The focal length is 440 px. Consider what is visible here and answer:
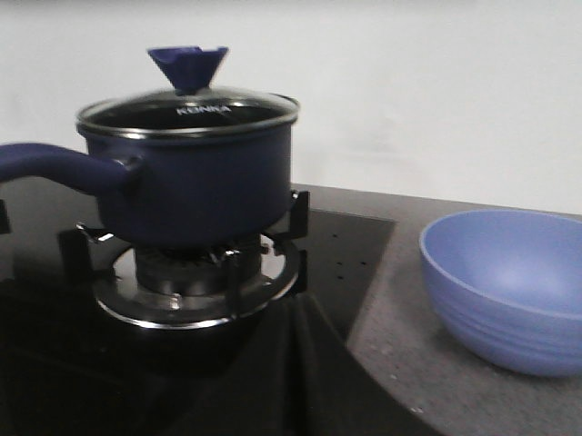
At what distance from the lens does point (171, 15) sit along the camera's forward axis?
2.028ft

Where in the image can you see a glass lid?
(188, 111)

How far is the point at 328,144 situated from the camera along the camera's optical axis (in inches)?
24.25

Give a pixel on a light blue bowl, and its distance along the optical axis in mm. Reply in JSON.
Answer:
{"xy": [509, 286], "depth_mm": 361}

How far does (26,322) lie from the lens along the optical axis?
34.8 cm

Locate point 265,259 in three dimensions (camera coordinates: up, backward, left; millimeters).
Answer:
(-47, -416, 28)

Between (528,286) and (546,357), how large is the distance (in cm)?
13.4

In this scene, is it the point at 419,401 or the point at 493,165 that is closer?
the point at 419,401

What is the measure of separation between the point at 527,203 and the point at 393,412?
0.579 m

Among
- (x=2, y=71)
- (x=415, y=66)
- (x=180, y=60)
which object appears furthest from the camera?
(x=2, y=71)

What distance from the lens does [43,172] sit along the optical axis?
0.235 m

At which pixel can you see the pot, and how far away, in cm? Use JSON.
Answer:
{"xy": [200, 185], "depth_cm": 30.0}

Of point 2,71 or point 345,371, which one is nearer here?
point 345,371

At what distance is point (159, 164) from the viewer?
11.45 inches

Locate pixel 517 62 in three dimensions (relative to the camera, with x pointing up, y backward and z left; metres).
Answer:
(0.168, -0.516, -0.256)

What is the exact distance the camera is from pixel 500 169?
1.849 ft

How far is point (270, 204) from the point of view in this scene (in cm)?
33.9

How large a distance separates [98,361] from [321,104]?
41.8cm

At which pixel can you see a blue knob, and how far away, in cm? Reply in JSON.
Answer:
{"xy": [188, 66], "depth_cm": 32.1}

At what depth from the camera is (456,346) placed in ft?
1.044

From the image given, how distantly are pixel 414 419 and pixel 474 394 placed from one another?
0.248m
